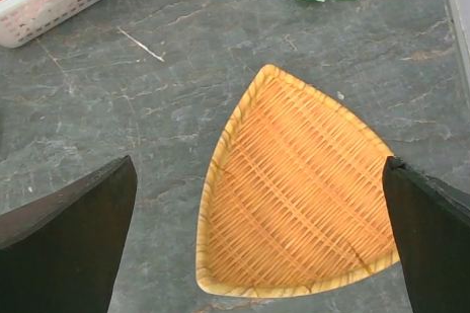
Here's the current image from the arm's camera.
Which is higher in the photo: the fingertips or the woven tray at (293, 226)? The fingertips.
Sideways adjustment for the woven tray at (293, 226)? 3.0 centimeters to the right.
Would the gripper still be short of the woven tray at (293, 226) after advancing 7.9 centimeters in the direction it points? Yes.
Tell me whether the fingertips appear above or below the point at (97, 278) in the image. Above.
